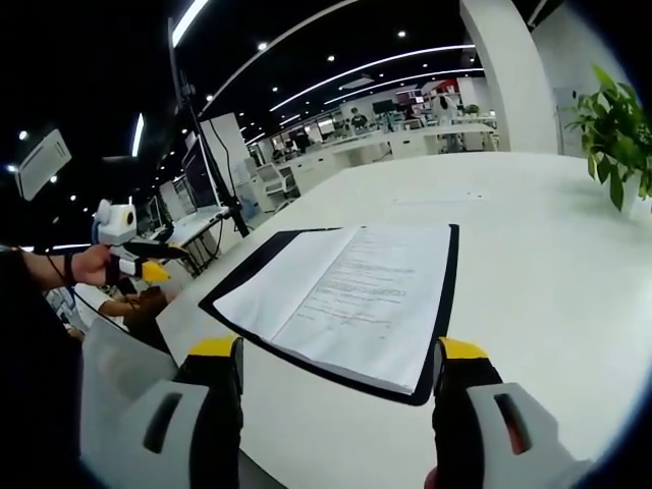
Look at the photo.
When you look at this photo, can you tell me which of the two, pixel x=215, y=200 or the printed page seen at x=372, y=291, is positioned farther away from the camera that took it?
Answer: pixel x=215, y=200
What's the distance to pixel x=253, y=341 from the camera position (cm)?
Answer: 27.6 centimetres
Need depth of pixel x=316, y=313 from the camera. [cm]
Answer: 27.8 centimetres
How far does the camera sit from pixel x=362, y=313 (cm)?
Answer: 25.2 centimetres
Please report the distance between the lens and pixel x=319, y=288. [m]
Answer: 0.323 metres
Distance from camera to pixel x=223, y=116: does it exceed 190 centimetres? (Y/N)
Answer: Y
